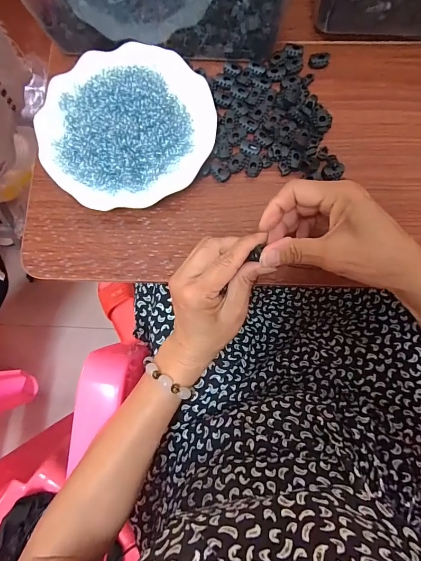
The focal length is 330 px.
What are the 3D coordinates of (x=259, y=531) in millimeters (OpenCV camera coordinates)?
(34, 172, 236)

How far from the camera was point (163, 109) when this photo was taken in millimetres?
333

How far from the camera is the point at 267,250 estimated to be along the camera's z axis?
267mm

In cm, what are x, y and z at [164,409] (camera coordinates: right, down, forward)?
(-4.2, 11.8, 30.9)

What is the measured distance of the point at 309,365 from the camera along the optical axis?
460 mm

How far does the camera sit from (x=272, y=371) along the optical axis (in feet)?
1.47

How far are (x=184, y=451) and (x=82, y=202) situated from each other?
1.008 ft

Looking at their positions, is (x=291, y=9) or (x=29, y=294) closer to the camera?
(x=291, y=9)

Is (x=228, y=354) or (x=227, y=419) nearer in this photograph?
(x=227, y=419)

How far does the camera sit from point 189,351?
303 mm

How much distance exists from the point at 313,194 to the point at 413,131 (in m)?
0.20

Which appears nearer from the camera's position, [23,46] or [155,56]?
[155,56]

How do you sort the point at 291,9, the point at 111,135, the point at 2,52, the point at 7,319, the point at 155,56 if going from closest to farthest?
the point at 111,135, the point at 155,56, the point at 291,9, the point at 2,52, the point at 7,319

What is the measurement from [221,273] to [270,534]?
7.28 inches

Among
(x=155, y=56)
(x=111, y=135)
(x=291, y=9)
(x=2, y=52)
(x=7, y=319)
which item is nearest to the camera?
(x=111, y=135)

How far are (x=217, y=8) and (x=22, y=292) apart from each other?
76.2cm

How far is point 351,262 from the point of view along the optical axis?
0.828 feet

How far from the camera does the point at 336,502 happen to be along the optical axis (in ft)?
0.83

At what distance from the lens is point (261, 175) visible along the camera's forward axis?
35.1 centimetres

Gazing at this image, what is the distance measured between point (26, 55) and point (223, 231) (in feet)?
1.59

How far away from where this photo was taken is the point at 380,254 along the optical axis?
0.797 feet

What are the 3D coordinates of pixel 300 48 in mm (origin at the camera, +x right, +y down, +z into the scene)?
(102, -264, 359)

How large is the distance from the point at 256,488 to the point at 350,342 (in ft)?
0.77
